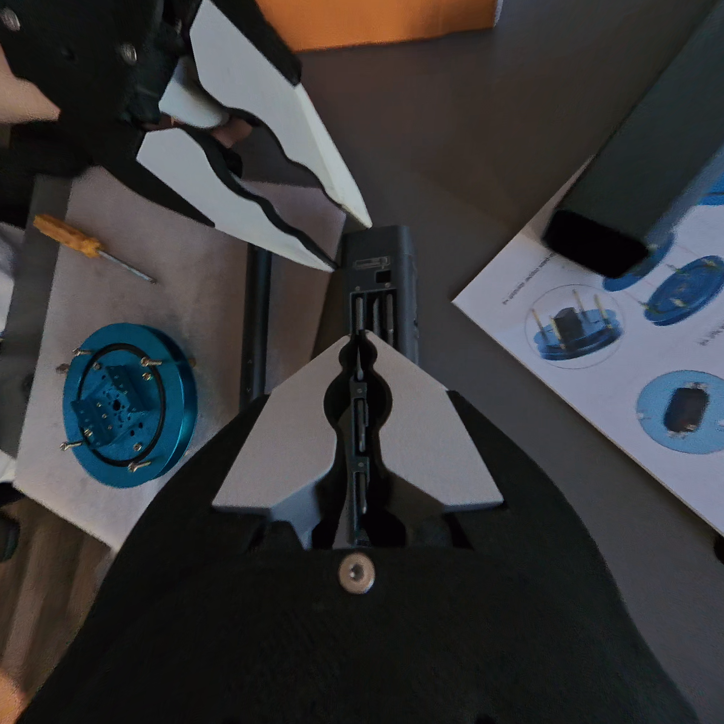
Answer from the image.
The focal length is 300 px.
What's nearer the camera in this picture, the surface at (203, 390) or the long black bit rack located at (378, 282)?
(A) the long black bit rack located at (378, 282)
(B) the surface at (203, 390)
A
Depth of the surface at (393, 61) from the viewer?
(A) 200 mm
(B) 119 mm
A
What's the depth to the surface at (311, 292)?
(A) 212 mm
(B) 445 mm
A
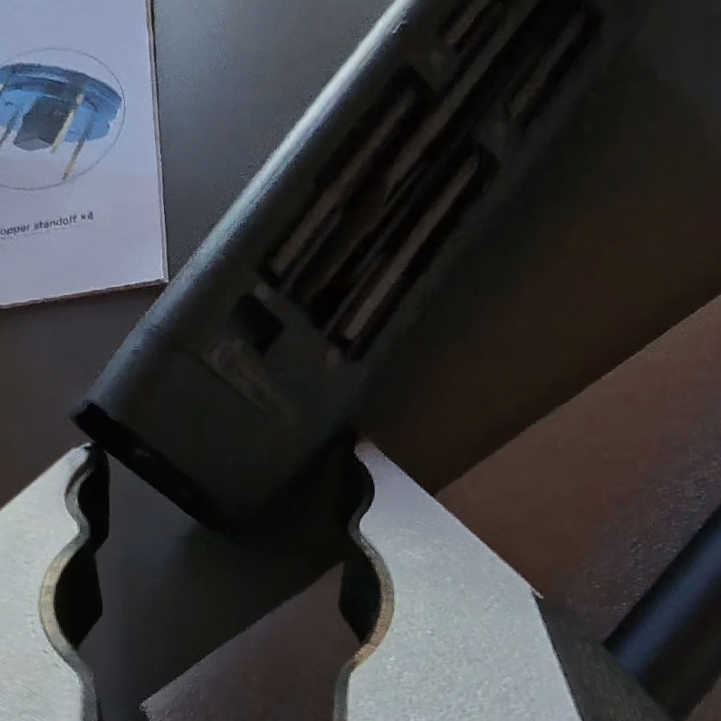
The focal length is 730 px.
What's nearer the camera in this picture, the surface at (628, 358) or the surface at (311, 620)?
(A) the surface at (311, 620)
(B) the surface at (628, 358)
A
Depth of the bit case located at (346, 245) from the viewer?
(A) 87 mm
(B) 55 mm
(C) 34 mm
(D) 138 mm
D
What's the depth to the surface at (392, 46)?
(A) 74 mm
(B) 37 mm
(C) 149 mm
C
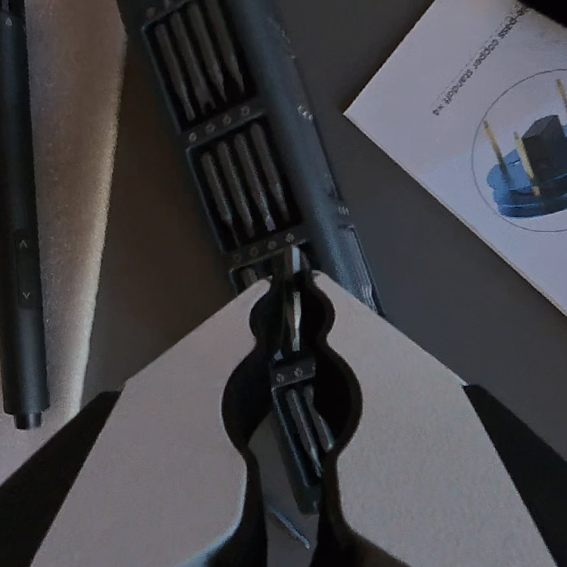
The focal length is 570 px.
What's nearer the camera in this picture, the black bit case located at (209, 64) or the black driver pen located at (11, 211)?
(A) the black bit case
(B) the black driver pen
A
Depth of the surface at (513, 139) from the viewer?
(A) 174 mm
(B) 89 mm
(C) 45 mm
(D) 23 mm
A
What's the depth to the surface at (387, 290)?
(A) 190 mm
(B) 360 mm
A
